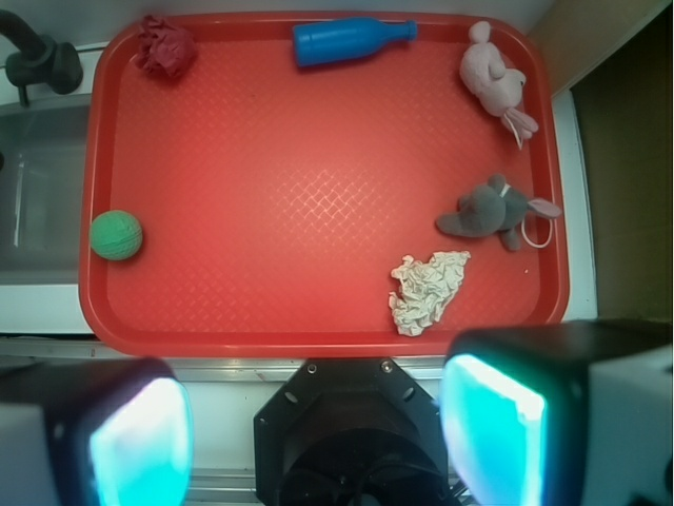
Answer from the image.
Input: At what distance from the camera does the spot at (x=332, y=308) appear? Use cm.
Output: 30 cm
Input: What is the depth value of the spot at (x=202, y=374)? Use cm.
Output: 31 cm
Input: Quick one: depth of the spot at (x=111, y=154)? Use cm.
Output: 31 cm
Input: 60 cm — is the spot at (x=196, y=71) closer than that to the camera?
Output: Yes
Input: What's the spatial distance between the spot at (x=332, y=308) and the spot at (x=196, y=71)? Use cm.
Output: 25 cm
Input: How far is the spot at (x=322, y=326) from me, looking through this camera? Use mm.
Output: 304 mm
